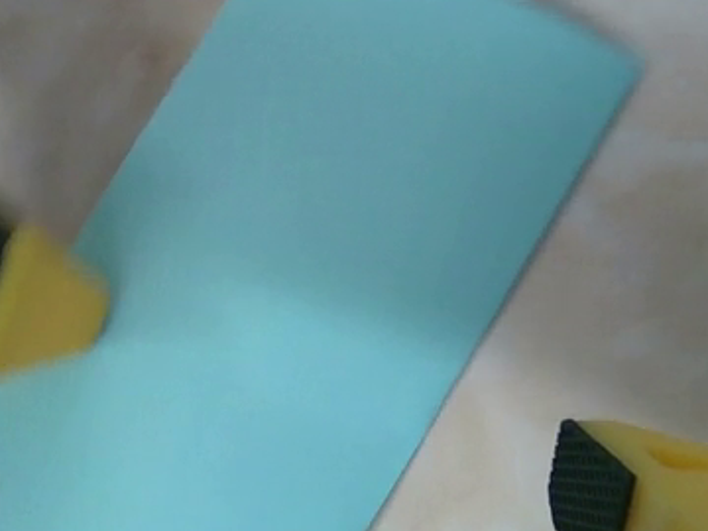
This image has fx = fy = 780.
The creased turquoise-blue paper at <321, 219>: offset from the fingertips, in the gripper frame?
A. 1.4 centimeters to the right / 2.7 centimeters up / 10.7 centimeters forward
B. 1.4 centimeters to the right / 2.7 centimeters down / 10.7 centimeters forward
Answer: B
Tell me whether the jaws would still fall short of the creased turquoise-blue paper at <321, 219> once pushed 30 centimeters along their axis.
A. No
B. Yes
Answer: A
